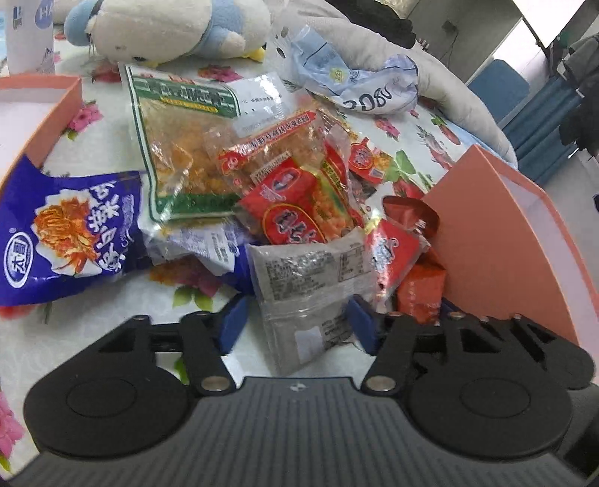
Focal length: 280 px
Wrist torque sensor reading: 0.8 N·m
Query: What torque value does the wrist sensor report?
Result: The wrist sensor reports a torque of 0.8 N·m.
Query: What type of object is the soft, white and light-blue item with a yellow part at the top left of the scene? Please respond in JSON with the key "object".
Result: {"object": "plush toy"}
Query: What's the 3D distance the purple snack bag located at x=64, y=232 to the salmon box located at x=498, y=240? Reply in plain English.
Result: approx 11.6 inches
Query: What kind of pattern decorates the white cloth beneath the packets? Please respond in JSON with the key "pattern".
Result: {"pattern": "floral"}
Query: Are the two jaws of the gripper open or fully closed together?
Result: The two jaws of the gripper are open.
